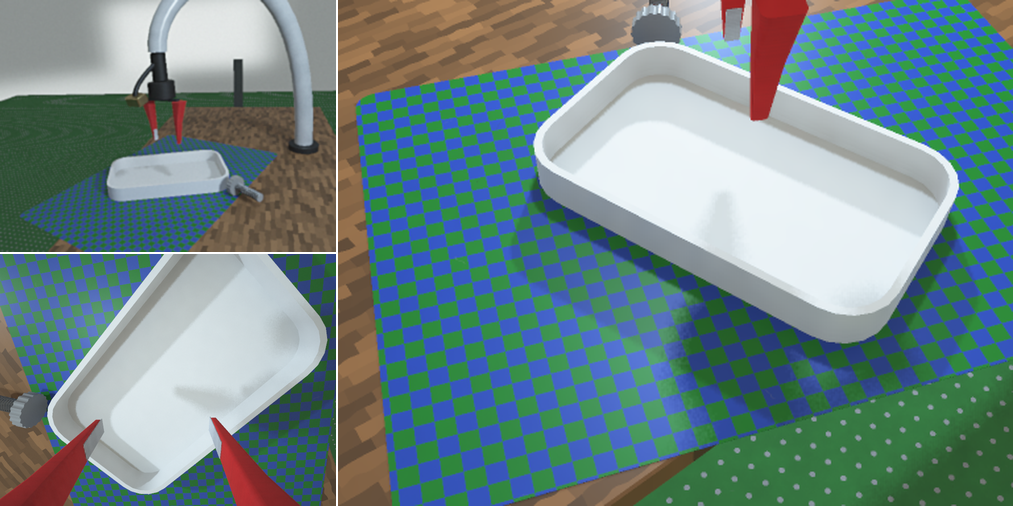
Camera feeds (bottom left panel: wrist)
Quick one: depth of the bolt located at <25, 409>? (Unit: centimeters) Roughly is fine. around 22 centimeters
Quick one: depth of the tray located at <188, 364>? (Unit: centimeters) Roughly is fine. around 23 centimeters
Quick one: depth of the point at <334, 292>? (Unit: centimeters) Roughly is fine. around 20 centimeters
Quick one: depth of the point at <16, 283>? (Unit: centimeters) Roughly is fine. around 22 centimeters
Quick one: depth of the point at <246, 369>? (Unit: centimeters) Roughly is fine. around 22 centimeters
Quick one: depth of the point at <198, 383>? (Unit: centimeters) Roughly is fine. around 23 centimeters
